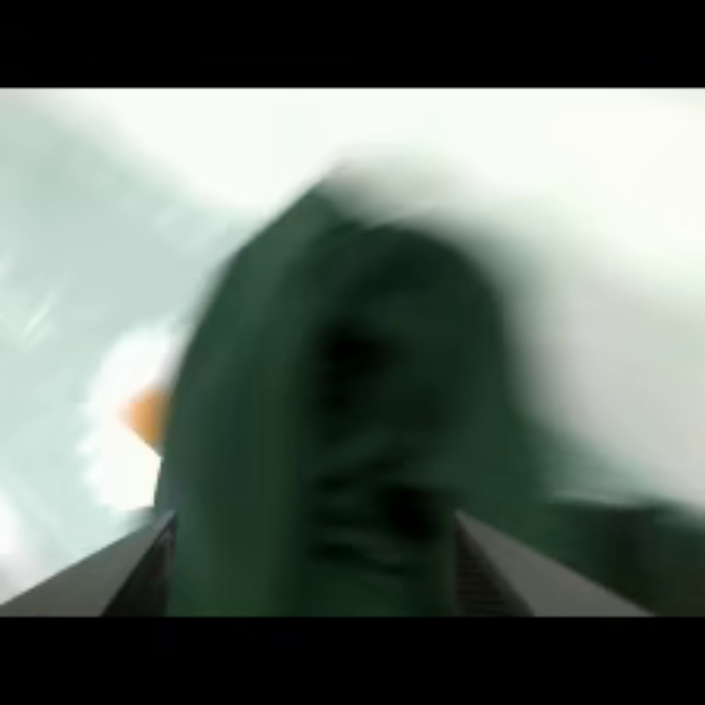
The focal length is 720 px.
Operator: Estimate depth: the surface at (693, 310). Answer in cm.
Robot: 27.0 cm.
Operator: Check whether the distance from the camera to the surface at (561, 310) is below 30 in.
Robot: Yes.
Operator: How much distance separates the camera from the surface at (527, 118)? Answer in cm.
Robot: Roughly 30.3 cm from the viewpoint.
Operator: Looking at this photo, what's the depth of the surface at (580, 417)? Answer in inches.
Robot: It's roughly 11.8 in from the lens.
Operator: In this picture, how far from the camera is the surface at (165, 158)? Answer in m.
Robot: The surface at (165, 158) sits about 0.442 m away.
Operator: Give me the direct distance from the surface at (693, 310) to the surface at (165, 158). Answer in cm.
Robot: About 30.9 cm apart.
